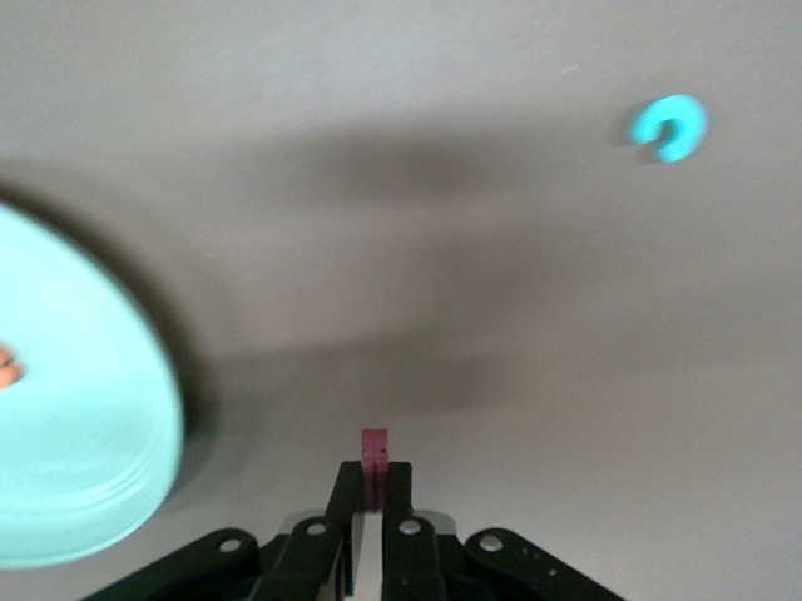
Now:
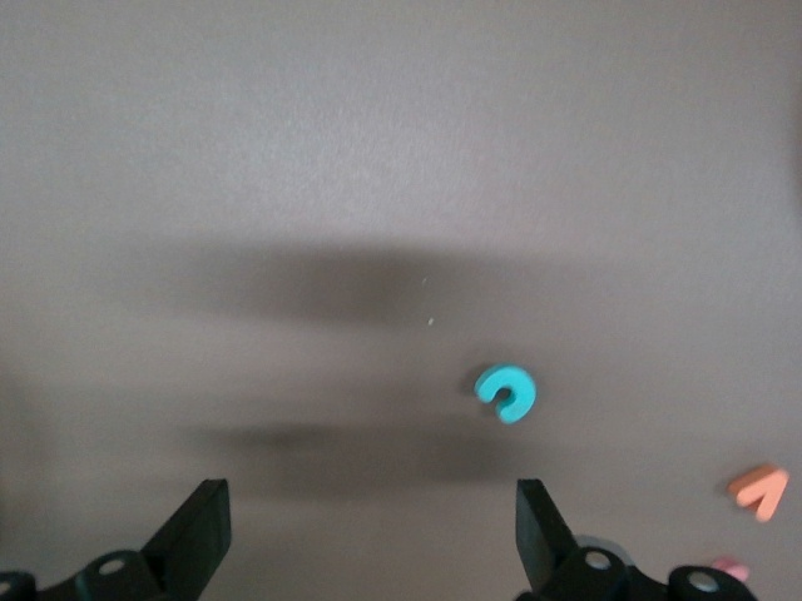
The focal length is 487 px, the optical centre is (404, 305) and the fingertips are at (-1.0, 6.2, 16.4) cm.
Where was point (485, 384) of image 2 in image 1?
[642, 125]
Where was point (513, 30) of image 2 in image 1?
out of view
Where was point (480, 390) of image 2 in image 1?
[636, 133]
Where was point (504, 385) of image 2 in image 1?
[665, 119]
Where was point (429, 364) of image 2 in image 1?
[573, 121]
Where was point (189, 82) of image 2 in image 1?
out of view
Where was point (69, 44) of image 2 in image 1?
out of view
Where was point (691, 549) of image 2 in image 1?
out of view
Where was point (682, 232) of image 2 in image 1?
out of view
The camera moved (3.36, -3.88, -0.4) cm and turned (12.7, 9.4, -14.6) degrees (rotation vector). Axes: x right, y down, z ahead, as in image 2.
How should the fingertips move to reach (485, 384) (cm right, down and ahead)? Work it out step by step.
In image 1: (642, 125)
Lens distortion: small
With the camera's turn undone = (642, 125) rotated by (-12.7, -9.4, 14.6) degrees = (563, 295)
Parallax in y = 295 − 384 = -89 px
Pixels from centre = 295 − 305 = -10 px
Depth = (focal length × move down − pixels from centre × move ahead) ÷ parallax = (487 × (-3.88) − (-10) × (-0.4)) ÷ (-89) = (-1889.56 − 4) ÷ (-89) = -1893.56 ÷ (-89) = 21.3 cm
Right of the camera = (x − centre x) × depth ÷ focal length = (485 − 404) × 21.3 ÷ 487 = 3.5 cm
Down from the camera = (y − centre y) × depth ÷ focal length = (384 − 305) × 21.3 ÷ 487 = 3.5 cm
Offset = (right, down, depth) − fingertips = (3.5, 3.5, 21.3) − (-1.0, 6.2, 16.4) = (4.5, -2.7, 4.9) cm
Would closing now pinch that exact spot? no
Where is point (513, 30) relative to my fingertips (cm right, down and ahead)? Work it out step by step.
In image 1: out of view, so can't triangulate
Depth ≈ 18.8 cm
Right of the camera = (x − centre x) × depth ÷ focal length = (513 − 404) × 18.8 ÷ 487 = 4.2 cm
Down from the camera = (y − centre y) × depth ÷ focal length = (30 − 305) × 18.8 ÷ 487 = -10.6 cm
Offset = (right, down, depth) − fingertips = (4.2, -10.6, 18.8) − (-1.0, 6.2, 16.4) = (5.2, -16.8, 2.4) cm
Would closing now pinch that exact spot? no
